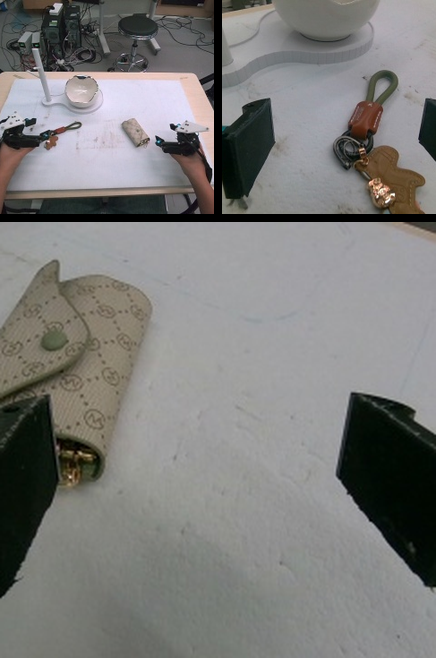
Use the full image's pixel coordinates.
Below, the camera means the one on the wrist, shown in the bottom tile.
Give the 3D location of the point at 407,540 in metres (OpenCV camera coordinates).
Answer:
(0.041, 0.022, 0.092)

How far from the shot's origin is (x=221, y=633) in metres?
0.13

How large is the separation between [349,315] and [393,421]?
18.1cm

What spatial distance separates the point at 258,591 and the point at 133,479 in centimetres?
6.3

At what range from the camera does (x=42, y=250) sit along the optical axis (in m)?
0.24

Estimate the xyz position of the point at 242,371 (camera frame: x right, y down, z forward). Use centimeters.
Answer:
(1.2, -3.5, 20.6)

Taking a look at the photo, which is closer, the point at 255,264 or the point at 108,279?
the point at 108,279

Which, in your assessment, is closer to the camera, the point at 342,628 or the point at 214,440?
the point at 342,628

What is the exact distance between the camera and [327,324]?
245mm

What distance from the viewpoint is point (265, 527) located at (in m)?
0.15

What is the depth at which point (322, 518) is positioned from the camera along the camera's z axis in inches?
6.42

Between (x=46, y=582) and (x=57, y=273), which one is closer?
(x=46, y=582)

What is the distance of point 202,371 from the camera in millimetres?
201

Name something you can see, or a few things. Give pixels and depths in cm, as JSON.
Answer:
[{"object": "beige patterned key pouch", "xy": [55, 366], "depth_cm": 14.3}]

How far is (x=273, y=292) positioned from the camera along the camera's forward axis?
25.8cm

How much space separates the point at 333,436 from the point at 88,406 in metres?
0.11

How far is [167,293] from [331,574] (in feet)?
0.58

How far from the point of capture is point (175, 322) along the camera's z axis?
22.1cm
